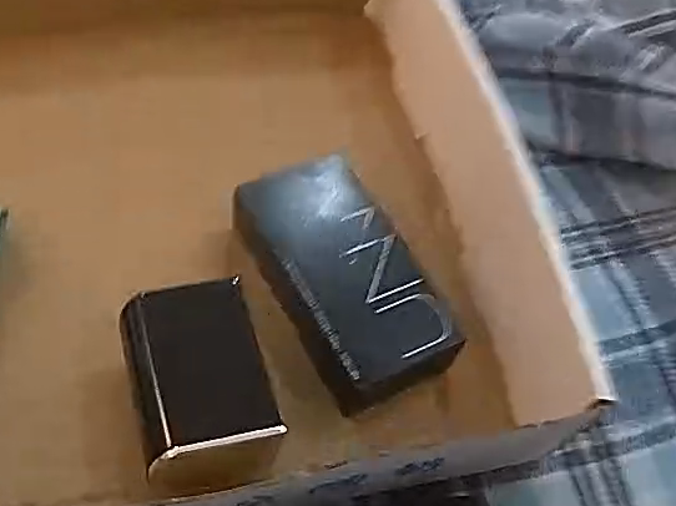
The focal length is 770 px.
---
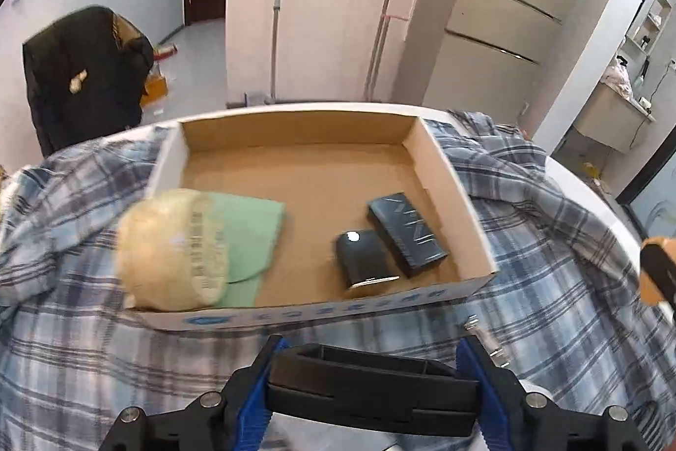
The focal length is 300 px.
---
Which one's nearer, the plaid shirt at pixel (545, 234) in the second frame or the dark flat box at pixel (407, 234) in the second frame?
Looks like the dark flat box.

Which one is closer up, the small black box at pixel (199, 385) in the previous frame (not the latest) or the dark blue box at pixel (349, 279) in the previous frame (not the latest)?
Should be the small black box.

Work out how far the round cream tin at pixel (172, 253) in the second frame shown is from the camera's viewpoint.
Looks like 12.4 centimeters.

